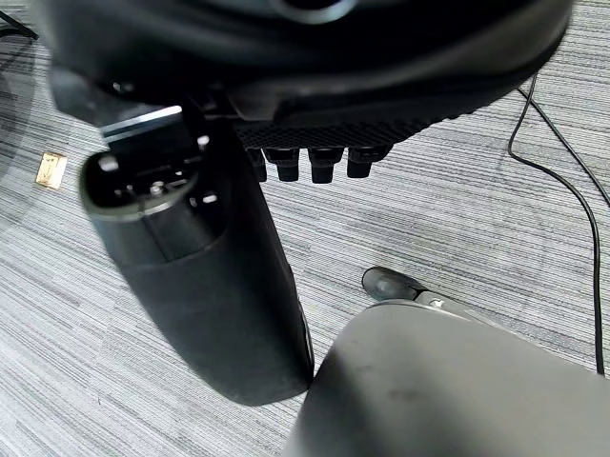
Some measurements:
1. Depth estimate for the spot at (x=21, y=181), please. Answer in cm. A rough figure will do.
Approximately 100 centimetres
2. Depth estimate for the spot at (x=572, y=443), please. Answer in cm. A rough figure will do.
Approximately 7 centimetres
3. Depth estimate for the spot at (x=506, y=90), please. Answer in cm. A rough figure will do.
Approximately 6 centimetres
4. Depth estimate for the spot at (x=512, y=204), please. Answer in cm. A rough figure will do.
Approximately 55 centimetres
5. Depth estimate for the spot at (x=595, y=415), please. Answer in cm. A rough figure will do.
Approximately 8 centimetres
